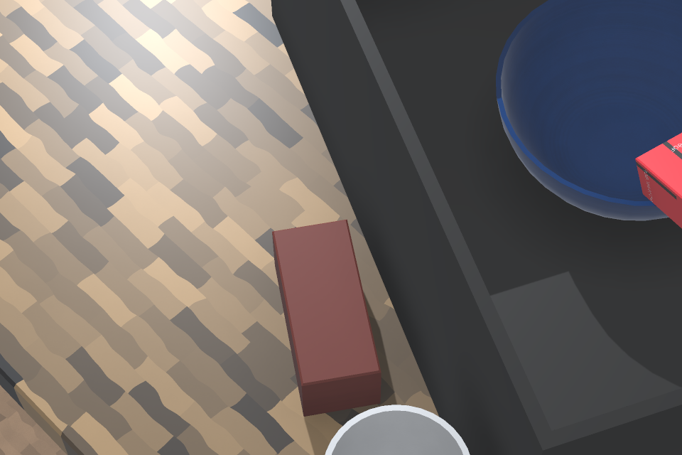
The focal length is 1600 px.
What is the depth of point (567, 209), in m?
0.94
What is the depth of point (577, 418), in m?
0.87
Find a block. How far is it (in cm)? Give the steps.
Position in the image: (326, 318)
Edge pixels: (310, 225), (345, 409)
Span in pixels = sqrt((345 - 310)^2 + (409 - 225)^2) = 187 px
Physical span ≈ 10.4 cm
Depth = focal length * physical span / span in pixels = 1600 * 10.4 / 187 = 89.0 cm
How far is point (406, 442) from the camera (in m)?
0.79
